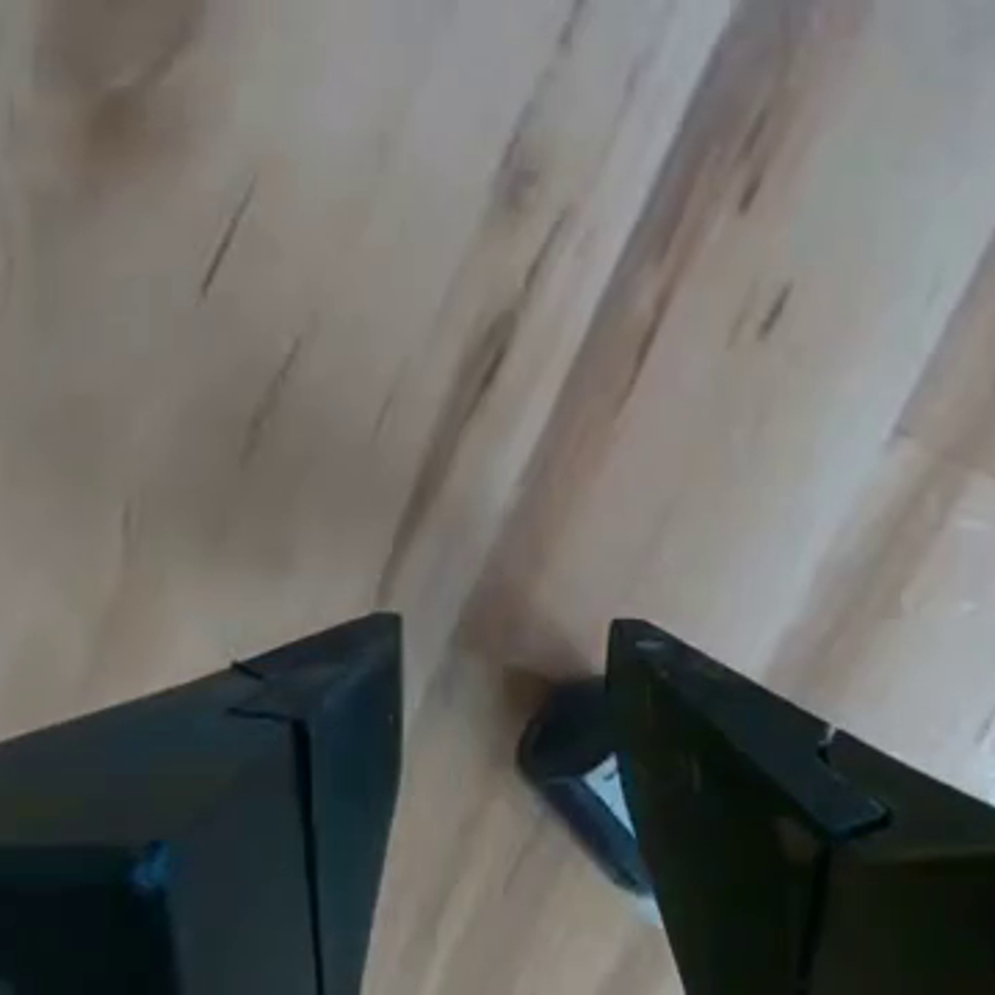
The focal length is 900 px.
Pointing the fingers straight at the small dark bottle seen at column 576, row 761 calls for a shift of 1 centimetre to the right and 2 centimetres down.
